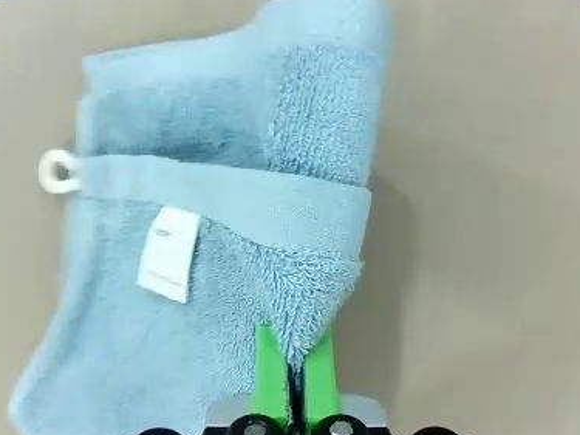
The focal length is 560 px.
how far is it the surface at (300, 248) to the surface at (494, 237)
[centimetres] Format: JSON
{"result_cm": 13.2}
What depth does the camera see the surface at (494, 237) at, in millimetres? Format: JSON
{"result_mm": 237}
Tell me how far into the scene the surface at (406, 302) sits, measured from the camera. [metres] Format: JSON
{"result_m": 0.243}
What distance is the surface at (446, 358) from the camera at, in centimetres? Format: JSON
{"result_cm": 24.1}
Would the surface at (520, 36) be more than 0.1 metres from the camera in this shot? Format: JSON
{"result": true}
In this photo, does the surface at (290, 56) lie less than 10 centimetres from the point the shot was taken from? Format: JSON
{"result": false}
